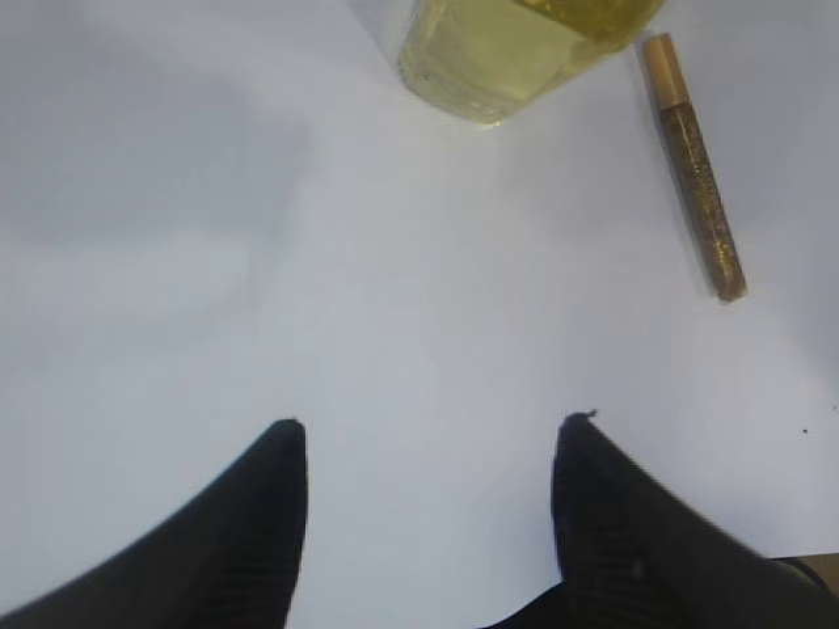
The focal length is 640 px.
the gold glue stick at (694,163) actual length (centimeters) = 13.1
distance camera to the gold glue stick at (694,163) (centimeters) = 30.2
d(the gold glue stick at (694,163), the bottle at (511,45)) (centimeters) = 15.2
